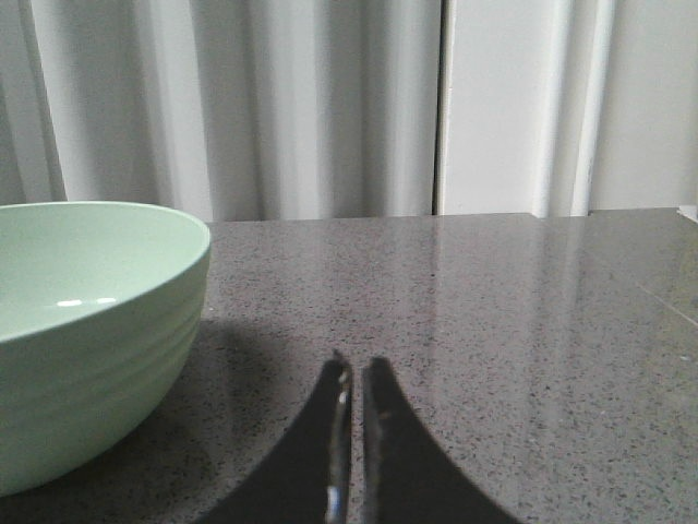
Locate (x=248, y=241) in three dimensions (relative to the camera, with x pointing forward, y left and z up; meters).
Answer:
(0.574, 0.113, 0.010)

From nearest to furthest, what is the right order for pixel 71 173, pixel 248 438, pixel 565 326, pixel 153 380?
1. pixel 153 380
2. pixel 248 438
3. pixel 565 326
4. pixel 71 173

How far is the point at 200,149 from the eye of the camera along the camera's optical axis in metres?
0.618

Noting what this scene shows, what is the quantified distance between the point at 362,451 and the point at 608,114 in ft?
2.071

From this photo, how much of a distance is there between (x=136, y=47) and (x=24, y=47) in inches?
4.77

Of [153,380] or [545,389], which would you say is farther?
[545,389]

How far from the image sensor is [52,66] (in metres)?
0.579

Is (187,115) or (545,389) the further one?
(187,115)

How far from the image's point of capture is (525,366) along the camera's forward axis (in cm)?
32.9

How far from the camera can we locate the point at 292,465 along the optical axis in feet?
0.246

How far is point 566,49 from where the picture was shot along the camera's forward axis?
1.900 feet

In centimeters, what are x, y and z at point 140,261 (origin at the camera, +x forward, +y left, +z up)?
(32.4, 12.9, -0.6)

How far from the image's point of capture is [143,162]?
63.4 centimetres

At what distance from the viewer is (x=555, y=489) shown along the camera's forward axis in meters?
0.234

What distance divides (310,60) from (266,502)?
57.6 cm

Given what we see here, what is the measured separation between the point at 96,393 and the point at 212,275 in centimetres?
28.8

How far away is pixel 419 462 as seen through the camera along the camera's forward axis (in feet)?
0.244

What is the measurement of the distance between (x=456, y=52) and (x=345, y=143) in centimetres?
15.7

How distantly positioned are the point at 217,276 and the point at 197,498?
265 mm

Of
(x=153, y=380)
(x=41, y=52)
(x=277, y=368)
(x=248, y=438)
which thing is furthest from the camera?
(x=41, y=52)

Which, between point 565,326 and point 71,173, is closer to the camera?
point 565,326

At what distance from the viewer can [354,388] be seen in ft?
0.320

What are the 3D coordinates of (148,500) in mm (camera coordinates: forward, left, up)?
(230, 87, -106)
